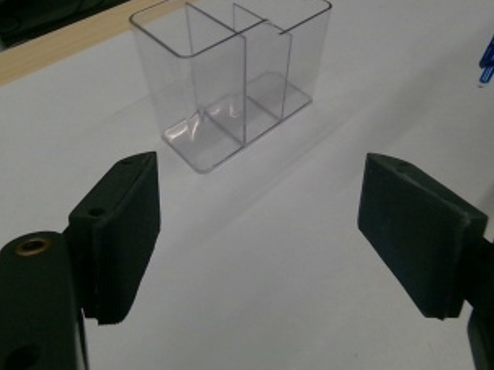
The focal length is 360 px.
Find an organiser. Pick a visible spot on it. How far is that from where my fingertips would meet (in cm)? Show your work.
Where the fingertips would meet: pixel (269, 180), depth ≈ 11.2 cm
Organiser: pixel (235, 69), depth ≈ 21.7 cm
Ahead = object depth − fingertip depth = 21.7 − 11.2 = 10.5 cm
Right of the fingertips ≈ -1.2 cm
Down from the fingertips ≈ -6.7 cm
Straight-line distance = √(ahead² + right² + down²) = √(10.5² + (-1.2)² + (-6.7)²) = 12.5 cm
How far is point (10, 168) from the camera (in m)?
0.276
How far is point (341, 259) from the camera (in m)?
0.225
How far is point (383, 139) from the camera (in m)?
0.285
